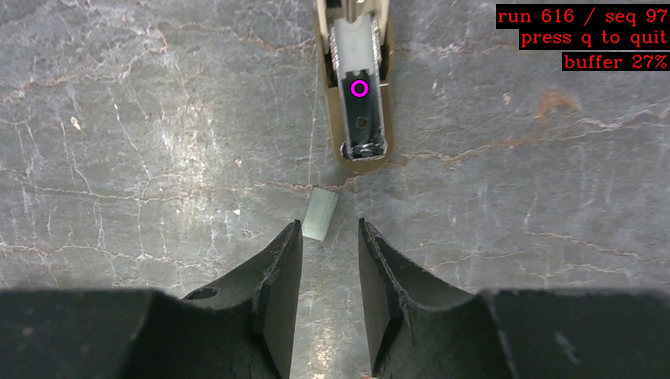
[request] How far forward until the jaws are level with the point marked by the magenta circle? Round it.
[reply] The point marked by the magenta circle is 1 inch ahead.
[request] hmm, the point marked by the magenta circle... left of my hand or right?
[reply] Right!
